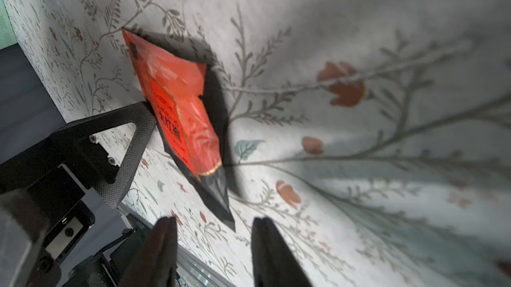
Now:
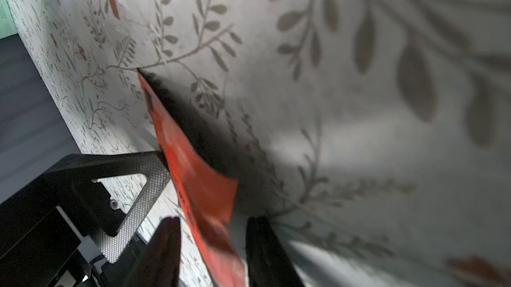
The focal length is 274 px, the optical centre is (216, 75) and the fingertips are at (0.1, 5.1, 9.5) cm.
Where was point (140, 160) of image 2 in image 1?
[130, 109]
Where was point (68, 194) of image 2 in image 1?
[71, 151]
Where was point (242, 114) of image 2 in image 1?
[197, 27]
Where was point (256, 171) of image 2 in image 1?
[213, 75]
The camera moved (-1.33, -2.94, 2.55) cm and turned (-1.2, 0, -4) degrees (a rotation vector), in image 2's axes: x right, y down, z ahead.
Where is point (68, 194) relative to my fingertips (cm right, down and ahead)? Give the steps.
Same point in image 1: (71, 151)
Lens distortion: small
Corrected for the turn = (71, 151) rotated by (1.2, 0, 4) degrees = (67, 135)
Parallax in y = 135 − 194 = -59 px
Pixels from centre = 135 − 75 = 60 px
Depth = (focal length × move down − pixels from centre × move ahead) ÷ parallax = (274 × (-2.94) − 60 × 2.55) ÷ (-59) = (-805.56 − 153) ÷ (-59) = -958.56 ÷ (-59) = 16.2 cm
Right of the camera ≈ -8.7 cm
Down from the camera ≈ 6.6 cm
Offset = (right, down, depth) − fingertips = (-8.7, 6.6, 16.2) − (0.1, 5.1, 9.5) = (-8.8, 1.5, 6.7) cm
Between the fingers? no
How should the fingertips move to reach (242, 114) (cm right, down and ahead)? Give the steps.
Same point in image 1: (197, 27)
Lens distortion: small
Corrected for the turn = (197, 27) rotated by (1.2, 0, 4) degrees = (201, 20)
Parallax in y = 20 − 114 = -94 px
Pixels from centre = 20 − 75 = -55 px
Depth = (focal length × move down − pixels from centre × move ahead) ÷ parallax = (274 × (-2.94) − (-55) × 2.55) ÷ (-94) = (-805.56 − (-140.25)) ÷ (-94) = -665.31 ÷ (-94) = 7.1 cm
Right of the camera = (x − centre x) × depth ÷ focal length = (242 − 216) × 7.1 ÷ 274 = 0.7 cm
Down from the camera = (y − centre y) × depth ÷ focal length = (114 − 75) × 7.1 ÷ 274 = 1.0 cm
Offset = (right, down, depth) − fingertips = (0.7, 1.0, 7.1) − (0.1, 5.1, 9.5) = (0.6, -4.1, -2.4) cm
Between the fingers? no
